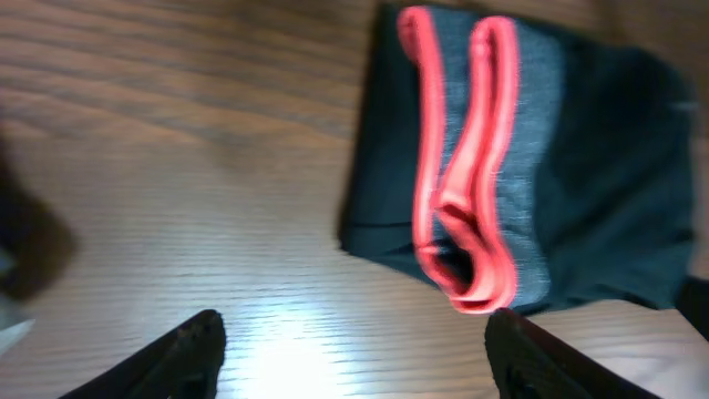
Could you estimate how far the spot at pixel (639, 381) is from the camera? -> roughly 32.4 cm
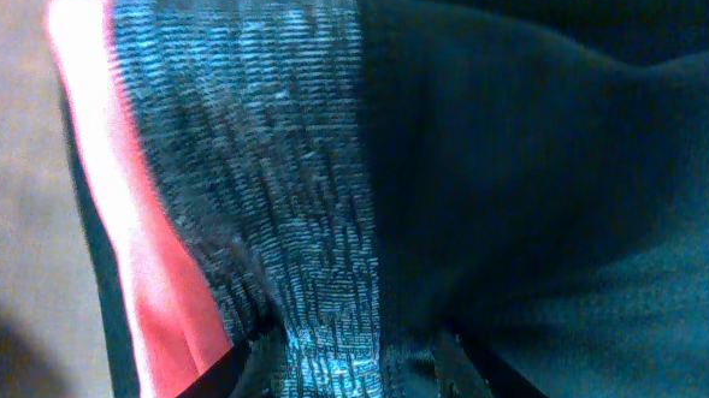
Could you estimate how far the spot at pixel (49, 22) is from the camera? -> roughly 9.2 cm
